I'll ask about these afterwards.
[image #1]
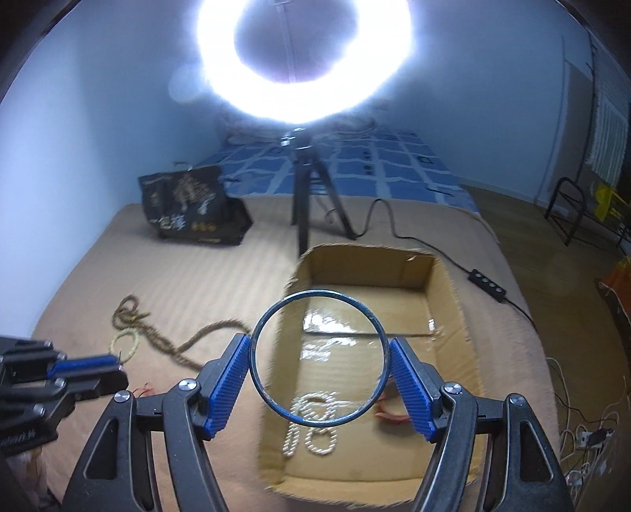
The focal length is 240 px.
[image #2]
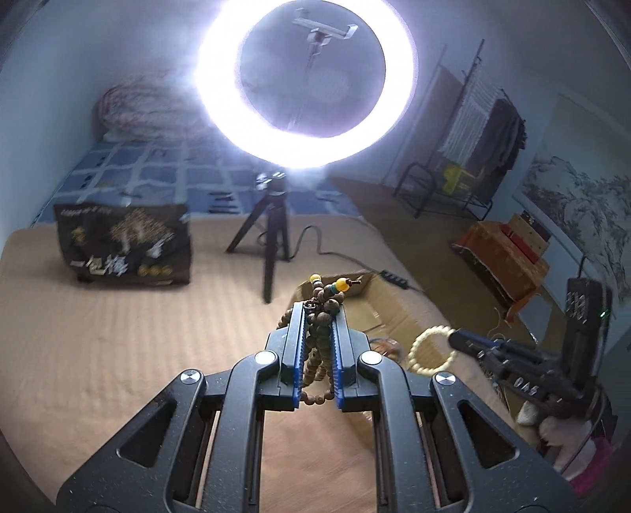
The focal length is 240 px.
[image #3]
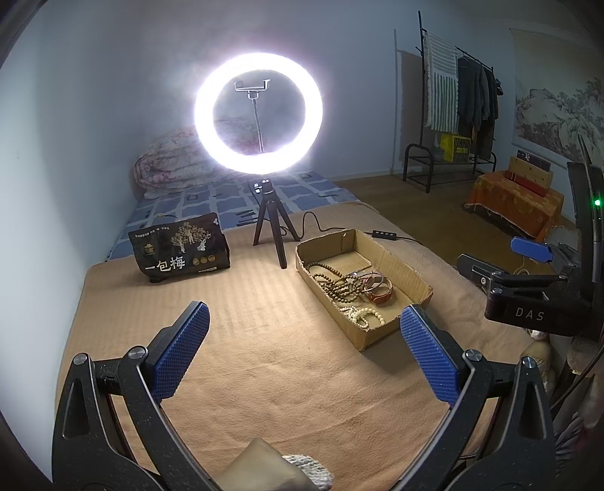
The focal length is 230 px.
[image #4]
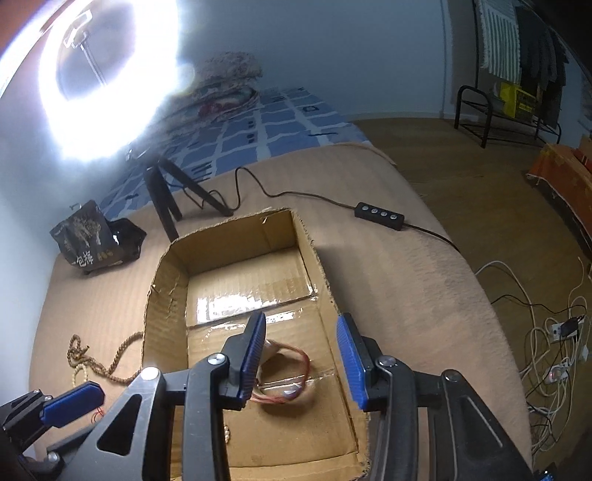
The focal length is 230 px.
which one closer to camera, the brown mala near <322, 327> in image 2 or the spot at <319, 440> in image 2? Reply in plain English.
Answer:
Depth-wise, of the brown mala near <322, 327> in image 2 and the spot at <319, 440> in image 2, the nearer is the brown mala near <322, 327> in image 2.
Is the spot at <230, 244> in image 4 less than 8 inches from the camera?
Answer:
No
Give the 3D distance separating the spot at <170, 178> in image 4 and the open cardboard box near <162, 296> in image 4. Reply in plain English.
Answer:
distance from the spot at <170, 178> in image 4 to the open cardboard box near <162, 296> in image 4 is roughly 19.3 inches
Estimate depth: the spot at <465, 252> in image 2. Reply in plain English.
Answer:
The spot at <465, 252> in image 2 sits 60.4 inches from the camera.
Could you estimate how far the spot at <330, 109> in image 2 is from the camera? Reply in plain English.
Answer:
Relative to the camera, the spot at <330, 109> in image 2 sits at a depth of 10.6 inches.
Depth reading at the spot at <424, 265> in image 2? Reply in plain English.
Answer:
The z-distance from the camera to the spot at <424, 265> in image 2 is 52.1 inches.
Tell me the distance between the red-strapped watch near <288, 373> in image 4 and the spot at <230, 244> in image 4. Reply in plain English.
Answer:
The segment joining the red-strapped watch near <288, 373> in image 4 and the spot at <230, 244> in image 4 has a length of 6.4 inches.
